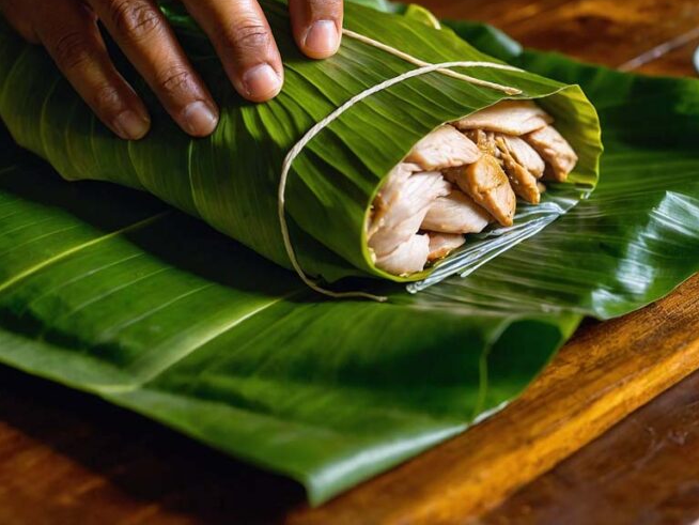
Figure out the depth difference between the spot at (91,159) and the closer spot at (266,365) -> 10.8 cm
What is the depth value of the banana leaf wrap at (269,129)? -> 71.1 cm
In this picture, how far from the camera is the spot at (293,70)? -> 73.0 cm
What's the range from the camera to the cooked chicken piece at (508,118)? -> 72.9 cm
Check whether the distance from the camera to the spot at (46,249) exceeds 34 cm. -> Yes
